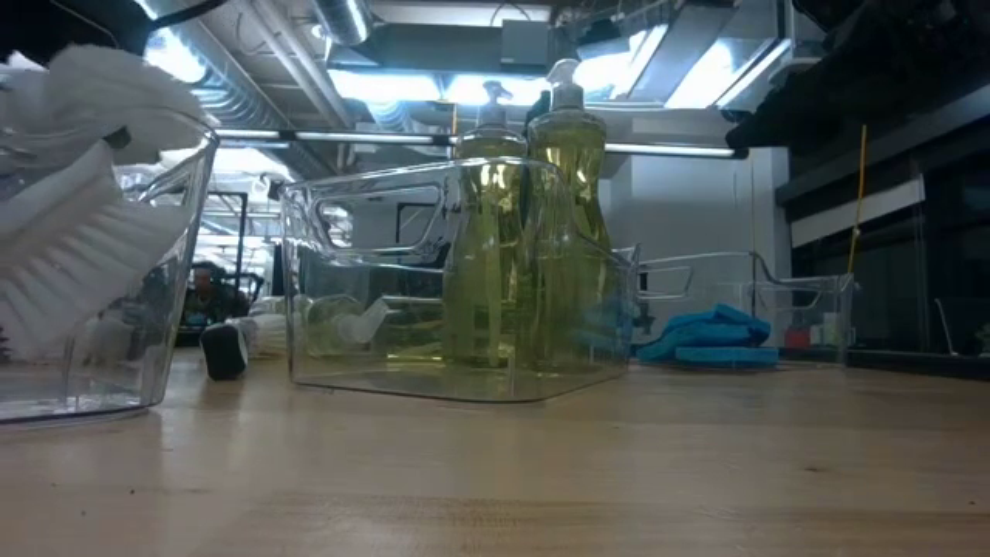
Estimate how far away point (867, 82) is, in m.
0.299
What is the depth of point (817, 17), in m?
0.365
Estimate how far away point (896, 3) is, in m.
0.313
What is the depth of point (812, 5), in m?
0.360
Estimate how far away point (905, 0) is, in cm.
31.3
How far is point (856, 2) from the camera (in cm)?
33.3
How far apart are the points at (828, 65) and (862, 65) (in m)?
0.020
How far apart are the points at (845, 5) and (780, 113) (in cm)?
10.5
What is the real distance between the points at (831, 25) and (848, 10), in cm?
2.0
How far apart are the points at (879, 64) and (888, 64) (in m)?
0.007
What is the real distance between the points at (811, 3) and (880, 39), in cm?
9.4
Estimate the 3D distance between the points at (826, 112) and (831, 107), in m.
0.006
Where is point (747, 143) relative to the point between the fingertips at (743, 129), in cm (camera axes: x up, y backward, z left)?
-0.3, -2.5, -1.6
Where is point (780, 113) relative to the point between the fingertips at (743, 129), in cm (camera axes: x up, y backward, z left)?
0.0, 3.3, -0.7
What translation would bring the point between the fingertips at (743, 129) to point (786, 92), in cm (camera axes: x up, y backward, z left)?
1.3, 3.5, -1.0
